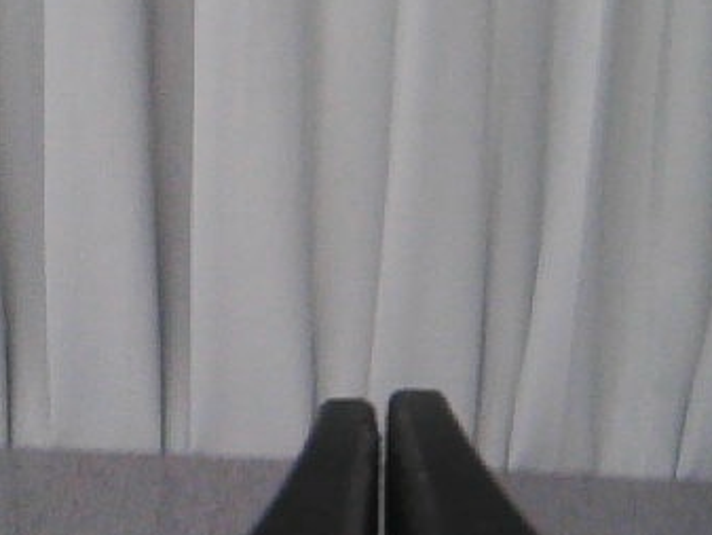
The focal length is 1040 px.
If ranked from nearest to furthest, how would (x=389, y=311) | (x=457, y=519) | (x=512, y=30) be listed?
(x=457, y=519) → (x=512, y=30) → (x=389, y=311)

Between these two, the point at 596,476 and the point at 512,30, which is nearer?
the point at 512,30

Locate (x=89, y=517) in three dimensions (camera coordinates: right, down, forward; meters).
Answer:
(-0.188, 0.175, 0.760)

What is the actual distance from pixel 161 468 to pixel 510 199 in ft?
1.11

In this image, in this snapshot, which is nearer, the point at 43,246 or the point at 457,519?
the point at 457,519

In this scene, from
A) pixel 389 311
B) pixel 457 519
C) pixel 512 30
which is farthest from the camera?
pixel 389 311

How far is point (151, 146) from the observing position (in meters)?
0.78

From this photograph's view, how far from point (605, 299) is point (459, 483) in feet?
2.38

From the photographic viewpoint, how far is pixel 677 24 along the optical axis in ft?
2.41

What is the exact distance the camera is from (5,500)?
77.9cm

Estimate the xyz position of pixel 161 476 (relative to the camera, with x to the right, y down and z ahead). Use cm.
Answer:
(-14.7, 15.8, 81.2)

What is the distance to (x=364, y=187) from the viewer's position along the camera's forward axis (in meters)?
0.78

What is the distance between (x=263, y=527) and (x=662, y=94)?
716 mm

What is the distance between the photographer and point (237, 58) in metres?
0.74

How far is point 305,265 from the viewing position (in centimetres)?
80.5

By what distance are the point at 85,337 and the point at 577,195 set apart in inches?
15.37

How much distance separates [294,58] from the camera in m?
0.75

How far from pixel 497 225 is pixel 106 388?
33.2 centimetres

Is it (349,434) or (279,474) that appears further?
(279,474)

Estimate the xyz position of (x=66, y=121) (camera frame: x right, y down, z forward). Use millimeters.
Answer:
(-210, -106, 761)

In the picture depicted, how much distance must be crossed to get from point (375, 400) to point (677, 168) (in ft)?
0.95

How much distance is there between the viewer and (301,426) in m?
0.84

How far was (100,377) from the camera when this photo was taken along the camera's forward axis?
83.4cm
